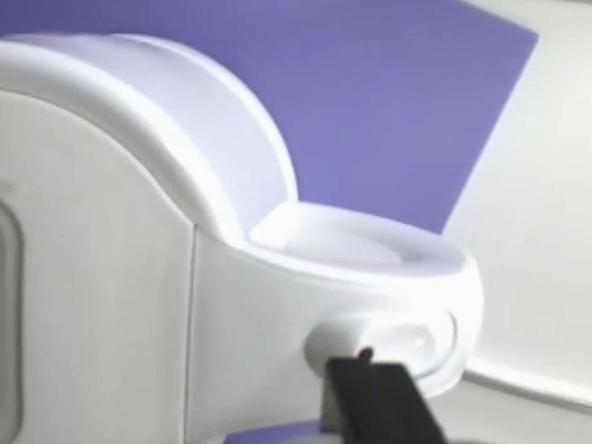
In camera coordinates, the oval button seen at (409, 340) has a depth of 21.9 centimetres.
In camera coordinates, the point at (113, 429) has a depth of 21.2 centimetres.
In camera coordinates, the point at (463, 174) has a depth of 37.8 centimetres.
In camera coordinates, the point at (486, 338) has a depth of 38.8 centimetres.
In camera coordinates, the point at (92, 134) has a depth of 20.0 centimetres.
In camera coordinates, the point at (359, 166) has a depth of 37.9 centimetres.
